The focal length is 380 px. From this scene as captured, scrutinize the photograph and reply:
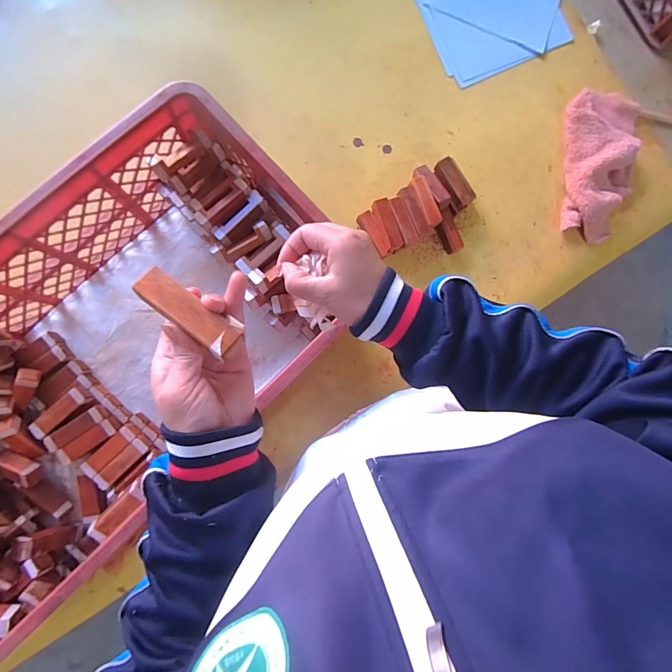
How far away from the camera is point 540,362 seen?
29.0 cm

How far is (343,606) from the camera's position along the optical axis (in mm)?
187

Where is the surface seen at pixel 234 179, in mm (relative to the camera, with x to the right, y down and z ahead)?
(-130, -200, 482)

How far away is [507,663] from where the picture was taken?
151 millimetres

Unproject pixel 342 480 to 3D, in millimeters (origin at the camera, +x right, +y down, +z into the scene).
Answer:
(4, 94, 246)

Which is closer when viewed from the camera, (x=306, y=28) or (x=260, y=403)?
(x=260, y=403)

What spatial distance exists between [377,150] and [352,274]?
426mm

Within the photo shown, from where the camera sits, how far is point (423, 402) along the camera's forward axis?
0.42m

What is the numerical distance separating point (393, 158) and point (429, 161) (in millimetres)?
61

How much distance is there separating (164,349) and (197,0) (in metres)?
0.66

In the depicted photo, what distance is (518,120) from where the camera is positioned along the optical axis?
2.106ft

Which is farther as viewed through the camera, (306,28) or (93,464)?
(306,28)

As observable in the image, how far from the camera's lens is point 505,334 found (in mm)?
295

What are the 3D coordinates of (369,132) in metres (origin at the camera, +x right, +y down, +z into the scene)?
(0.055, -0.336, 0.622)

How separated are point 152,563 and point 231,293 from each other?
200 mm

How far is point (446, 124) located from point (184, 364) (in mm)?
606

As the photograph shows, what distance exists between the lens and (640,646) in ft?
0.44

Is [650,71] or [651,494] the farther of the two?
[650,71]

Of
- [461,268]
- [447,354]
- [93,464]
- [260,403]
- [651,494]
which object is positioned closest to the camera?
[651,494]

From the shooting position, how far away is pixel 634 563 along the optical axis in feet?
0.50

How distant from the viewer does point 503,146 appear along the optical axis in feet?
2.09

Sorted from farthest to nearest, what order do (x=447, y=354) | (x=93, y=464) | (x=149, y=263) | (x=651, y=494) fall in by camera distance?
(x=149, y=263), (x=93, y=464), (x=447, y=354), (x=651, y=494)

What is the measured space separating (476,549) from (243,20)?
789 mm
